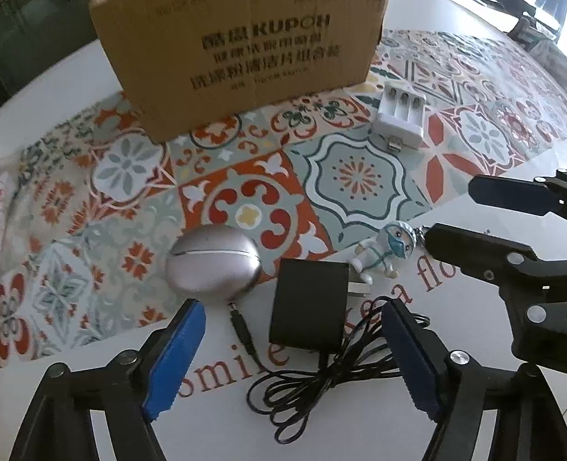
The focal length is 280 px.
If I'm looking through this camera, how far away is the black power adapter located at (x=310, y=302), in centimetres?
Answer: approx. 14.7 cm
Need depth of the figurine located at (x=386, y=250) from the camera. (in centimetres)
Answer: approx. 16.7 cm
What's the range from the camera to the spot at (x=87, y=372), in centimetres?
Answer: approx. 6.2 cm
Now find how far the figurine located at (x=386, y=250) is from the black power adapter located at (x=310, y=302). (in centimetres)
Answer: approx. 6.1 cm
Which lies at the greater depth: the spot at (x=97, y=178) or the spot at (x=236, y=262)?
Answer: the spot at (x=97, y=178)
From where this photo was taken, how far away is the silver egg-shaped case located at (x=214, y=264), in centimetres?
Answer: approx. 15.7 cm
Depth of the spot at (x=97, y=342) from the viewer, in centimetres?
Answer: approx. 16.1 cm
